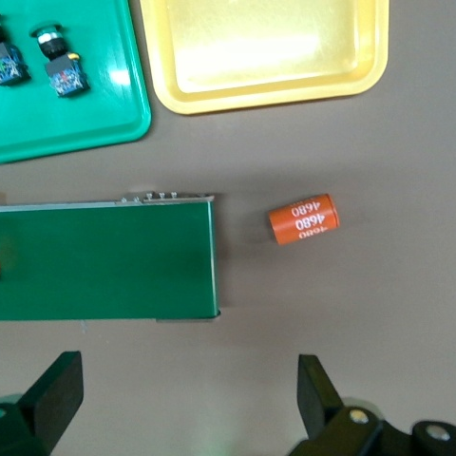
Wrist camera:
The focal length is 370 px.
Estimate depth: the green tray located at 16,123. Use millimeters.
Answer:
Somewhere near 475 millimeters.
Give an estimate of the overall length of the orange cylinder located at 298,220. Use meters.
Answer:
around 0.080 meters
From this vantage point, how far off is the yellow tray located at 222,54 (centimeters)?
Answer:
Roughly 43.4 centimeters.
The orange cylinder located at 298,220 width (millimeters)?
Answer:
The orange cylinder located at 298,220: about 45 millimeters.
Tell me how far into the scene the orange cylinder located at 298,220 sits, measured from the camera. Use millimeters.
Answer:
It's 451 millimeters away.
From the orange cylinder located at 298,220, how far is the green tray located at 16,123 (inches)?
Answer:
About 15.1 inches apart.
